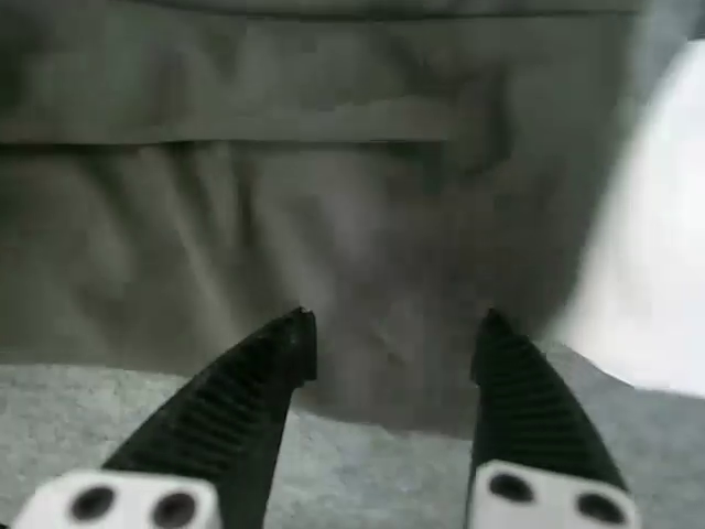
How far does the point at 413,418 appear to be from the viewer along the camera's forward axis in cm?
18.7

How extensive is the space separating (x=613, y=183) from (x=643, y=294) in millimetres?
31

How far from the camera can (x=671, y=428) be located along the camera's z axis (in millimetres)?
187

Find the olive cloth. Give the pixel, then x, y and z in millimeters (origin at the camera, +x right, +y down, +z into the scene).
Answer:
(332, 198), at (-4, -17, 144)

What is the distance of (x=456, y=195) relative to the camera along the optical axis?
0.139 metres

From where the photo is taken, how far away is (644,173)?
130mm

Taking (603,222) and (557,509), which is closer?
(557,509)

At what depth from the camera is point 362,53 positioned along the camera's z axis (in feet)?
0.416

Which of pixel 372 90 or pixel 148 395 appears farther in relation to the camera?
pixel 148 395

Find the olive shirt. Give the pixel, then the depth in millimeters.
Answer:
(111,386), 190 millimeters

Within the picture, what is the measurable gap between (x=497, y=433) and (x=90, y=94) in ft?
0.439

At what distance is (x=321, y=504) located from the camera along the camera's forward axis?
0.221m

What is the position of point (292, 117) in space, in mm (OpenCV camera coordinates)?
(-14, -38, 136)

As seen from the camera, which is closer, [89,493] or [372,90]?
[89,493]

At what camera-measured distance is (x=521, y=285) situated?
146mm

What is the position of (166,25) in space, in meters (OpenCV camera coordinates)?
(-0.046, -0.061, 0.131)

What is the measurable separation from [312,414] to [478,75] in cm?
13.3

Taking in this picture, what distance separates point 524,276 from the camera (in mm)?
145

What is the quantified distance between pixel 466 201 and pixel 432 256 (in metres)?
0.019
